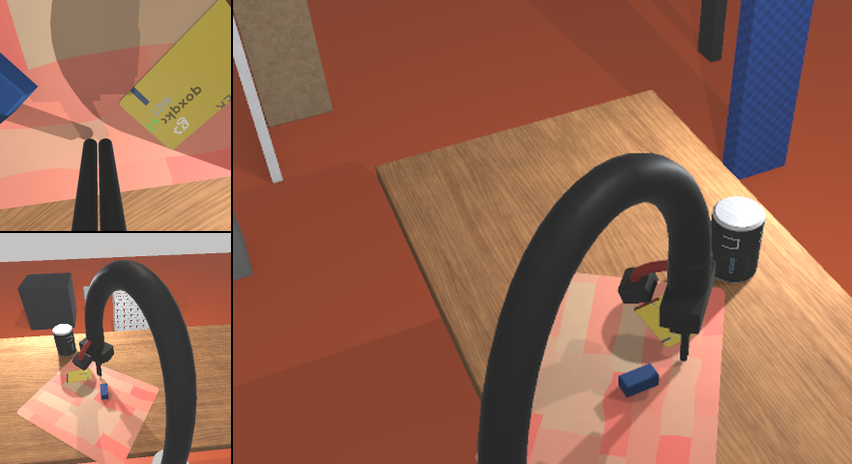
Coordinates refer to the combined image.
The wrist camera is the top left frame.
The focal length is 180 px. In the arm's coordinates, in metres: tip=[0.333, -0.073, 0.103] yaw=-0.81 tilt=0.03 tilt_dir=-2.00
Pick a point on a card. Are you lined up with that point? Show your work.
Card: at (197, 74)
Where the gripper would land: (97, 139)
Offset right in the picture ≈ 0.062 m
Offset up in the picture ≈ 0.045 m
Picture right, in the arm's axes = (cos(yaw), sin(yaw)) = (cos(-0.81), sin(-0.81)) = (0.689, -0.724)
Picture up, in the arm's axes = (-sin(yaw), cos(yaw)) = (0.724, 0.689)
Move = offset right × picture right + offset up × picture up = 0.062 × (0.689, -0.724) + 0.045 × (0.724, 0.689) = (0.075, -0.014) m
New position = tip + move = (0.333, -0.073) + (0.075, -0.014) = (0.408, -0.087) m
Distance to move = √(0.075² + (-0.014)²) = 0.076 m
Lined up (within 0.02 m)? 0.076 ≥ 0.02, so no
